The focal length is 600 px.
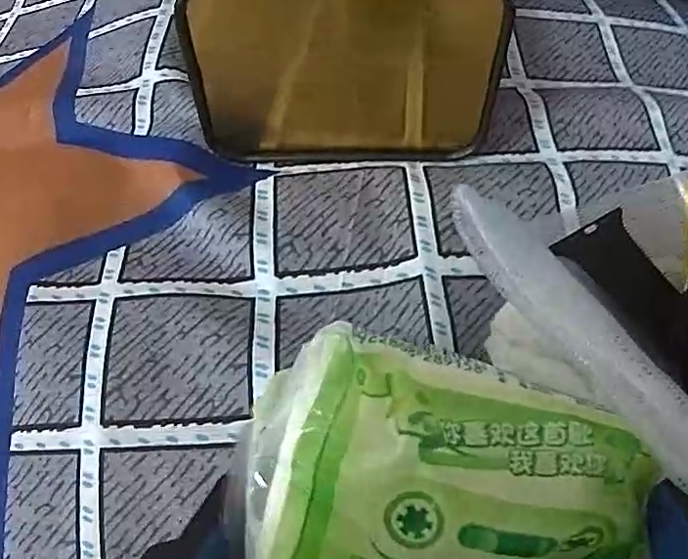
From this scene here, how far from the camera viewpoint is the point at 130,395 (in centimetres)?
13.6

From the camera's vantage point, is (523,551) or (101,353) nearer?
(523,551)

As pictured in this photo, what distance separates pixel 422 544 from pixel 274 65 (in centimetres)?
11.6

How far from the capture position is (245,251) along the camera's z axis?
15.7 cm

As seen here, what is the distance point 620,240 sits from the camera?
155mm

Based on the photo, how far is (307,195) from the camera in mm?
166

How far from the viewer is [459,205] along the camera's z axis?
128 millimetres

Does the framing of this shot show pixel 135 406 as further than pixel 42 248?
No

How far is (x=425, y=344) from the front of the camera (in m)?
0.141

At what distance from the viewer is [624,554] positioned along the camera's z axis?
94 mm

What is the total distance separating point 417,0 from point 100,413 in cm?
12.0

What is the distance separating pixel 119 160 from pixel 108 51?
2.28 inches

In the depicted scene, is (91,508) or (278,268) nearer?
(91,508)

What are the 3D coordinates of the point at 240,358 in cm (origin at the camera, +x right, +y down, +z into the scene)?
(-2.5, 1.8, 14.0)

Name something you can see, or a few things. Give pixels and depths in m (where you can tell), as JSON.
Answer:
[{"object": "clear plastic wrap", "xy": [561, 322]}, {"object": "green tissue pack", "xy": [452, 498], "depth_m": 0.092}]

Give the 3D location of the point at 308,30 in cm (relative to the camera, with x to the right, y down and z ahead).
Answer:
(-1.0, -6.0, 13.6)

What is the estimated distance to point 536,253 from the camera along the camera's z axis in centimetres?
12.4
